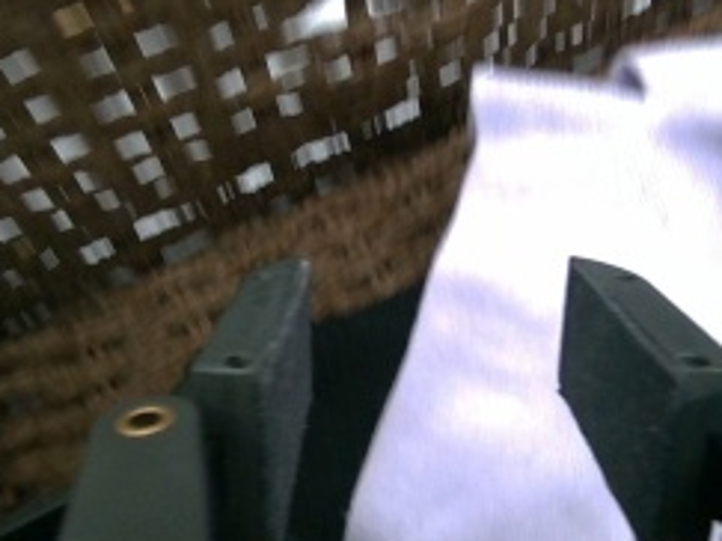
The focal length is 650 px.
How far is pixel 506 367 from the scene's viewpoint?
0.458 feet

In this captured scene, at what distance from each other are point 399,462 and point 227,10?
108 millimetres

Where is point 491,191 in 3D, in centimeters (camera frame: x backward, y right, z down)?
(-15.6, 3.2, -1.9)

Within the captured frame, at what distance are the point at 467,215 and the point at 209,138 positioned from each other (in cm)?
7.1

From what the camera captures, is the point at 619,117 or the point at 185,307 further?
the point at 185,307

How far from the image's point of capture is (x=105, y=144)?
6.27 inches

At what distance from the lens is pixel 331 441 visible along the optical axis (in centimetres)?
15.6

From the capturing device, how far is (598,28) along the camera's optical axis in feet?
0.71

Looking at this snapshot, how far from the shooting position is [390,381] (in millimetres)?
158

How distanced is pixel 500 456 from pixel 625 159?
7.1 cm

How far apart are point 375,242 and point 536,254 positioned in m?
0.06

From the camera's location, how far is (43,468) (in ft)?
0.55

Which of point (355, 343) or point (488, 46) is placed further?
point (488, 46)

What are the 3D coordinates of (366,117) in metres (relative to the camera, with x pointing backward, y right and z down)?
(-0.194, 0.002, -0.046)

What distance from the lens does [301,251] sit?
0.19 m

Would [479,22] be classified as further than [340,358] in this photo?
Yes

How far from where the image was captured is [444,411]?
0.446 feet

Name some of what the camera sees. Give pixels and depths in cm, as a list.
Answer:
- basket wall (43, 111): 14.5 cm
- lilac cloth (667, 215): 13.9 cm
- dark garment (337, 364): 16.3 cm
